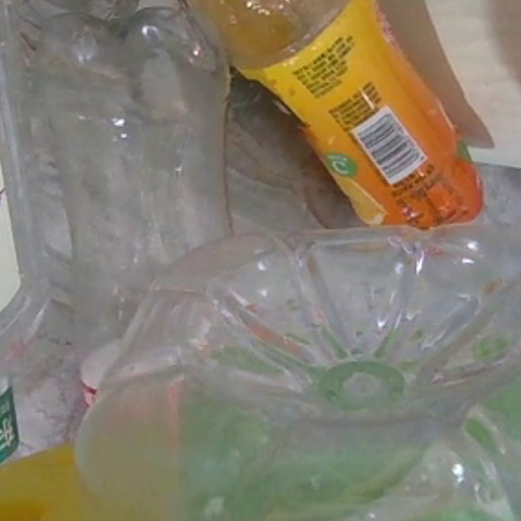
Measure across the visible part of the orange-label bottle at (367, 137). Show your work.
True span ≈ 5.3 cm
Opposite edges: (329, 168), (428, 89)
Span in the image = √((428 - 329)² + (168 - 89)²) = 127 px
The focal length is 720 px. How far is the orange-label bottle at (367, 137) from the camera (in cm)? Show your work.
Distance = focal length × true span / span in the image = 720 × 5.3 / 127 = 30.0 cm
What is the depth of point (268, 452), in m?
0.060
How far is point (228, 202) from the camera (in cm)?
29.6
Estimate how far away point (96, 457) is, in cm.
6.6
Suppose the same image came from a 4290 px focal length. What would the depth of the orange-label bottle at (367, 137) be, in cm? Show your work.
Distance = focal length × true span / span in the image = 4290 × 5.3 / 127 = 179.0 cm
